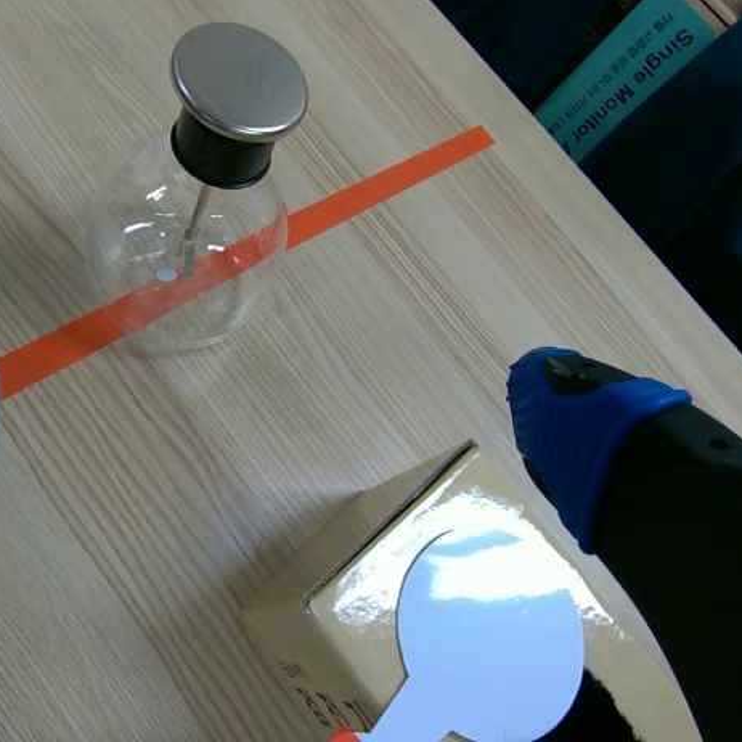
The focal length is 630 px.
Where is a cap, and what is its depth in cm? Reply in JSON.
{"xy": [241, 87], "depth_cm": 21.7}
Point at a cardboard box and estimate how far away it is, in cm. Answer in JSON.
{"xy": [323, 620], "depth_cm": 20.6}
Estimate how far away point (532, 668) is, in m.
0.219
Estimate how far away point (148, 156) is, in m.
0.270
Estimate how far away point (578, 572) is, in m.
0.243
